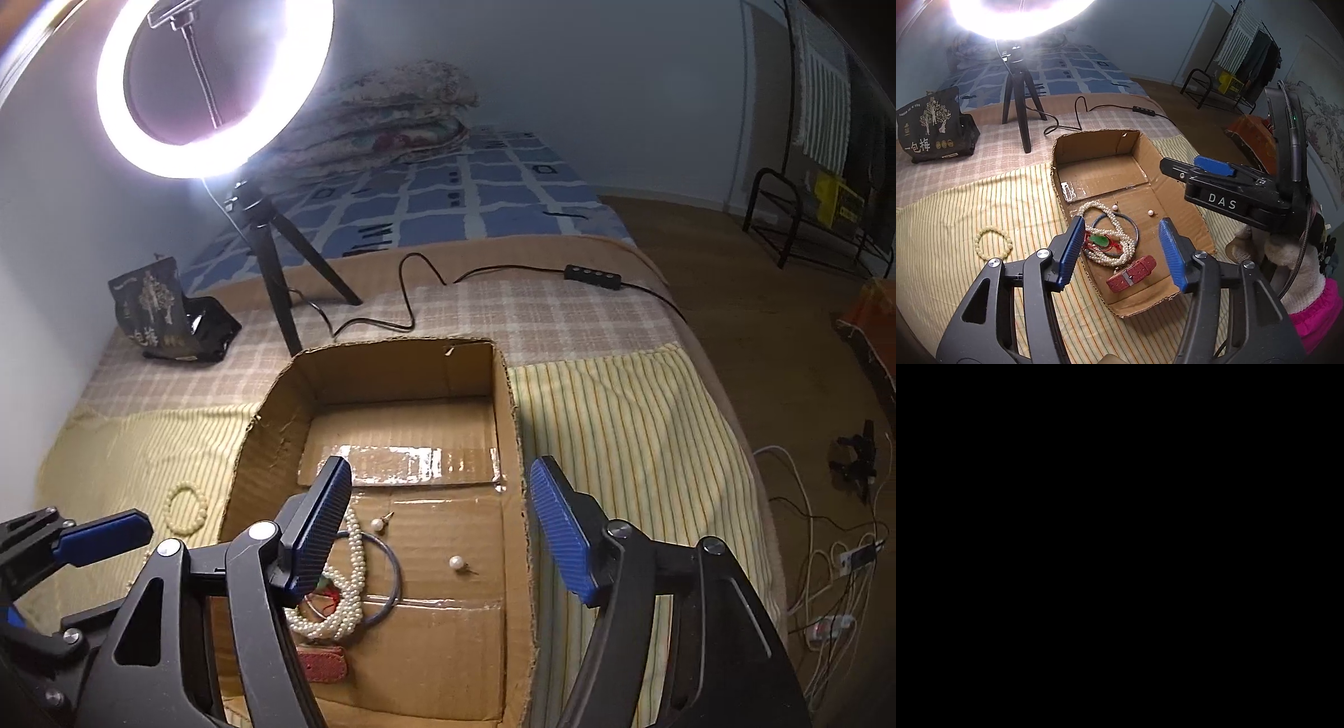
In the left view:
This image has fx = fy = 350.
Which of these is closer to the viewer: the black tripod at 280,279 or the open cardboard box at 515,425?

The open cardboard box

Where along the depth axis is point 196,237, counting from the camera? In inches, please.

28.4 in

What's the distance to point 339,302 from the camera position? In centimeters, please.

40.5 cm

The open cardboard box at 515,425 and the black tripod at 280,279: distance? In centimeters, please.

26.6 cm

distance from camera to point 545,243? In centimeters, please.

43.4 cm

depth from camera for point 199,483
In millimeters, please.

253 mm

